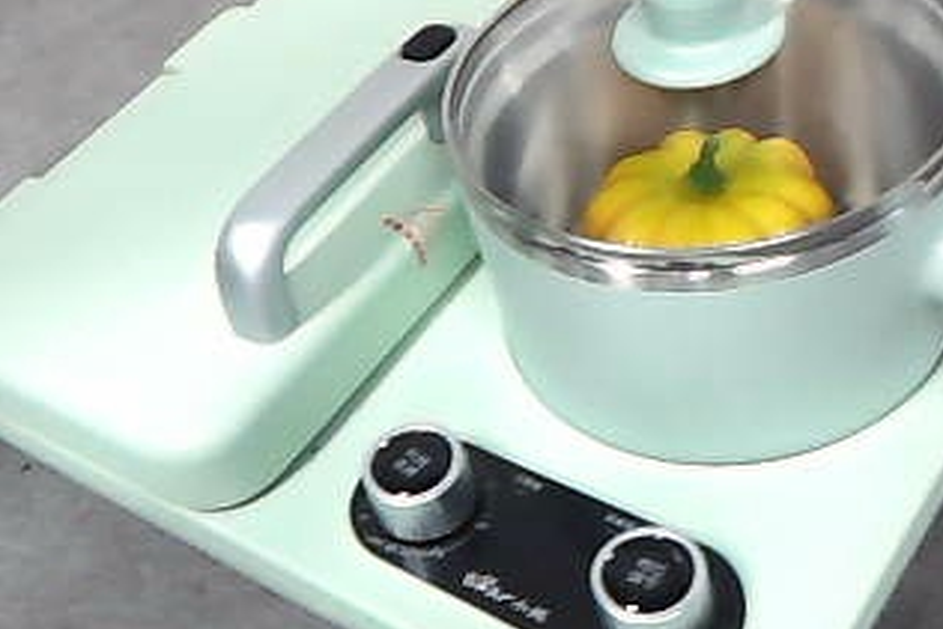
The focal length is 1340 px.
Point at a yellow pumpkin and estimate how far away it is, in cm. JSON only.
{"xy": [696, 192], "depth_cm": 42.4}
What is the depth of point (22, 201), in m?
0.526
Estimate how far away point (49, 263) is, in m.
0.494
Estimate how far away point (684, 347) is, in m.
0.381
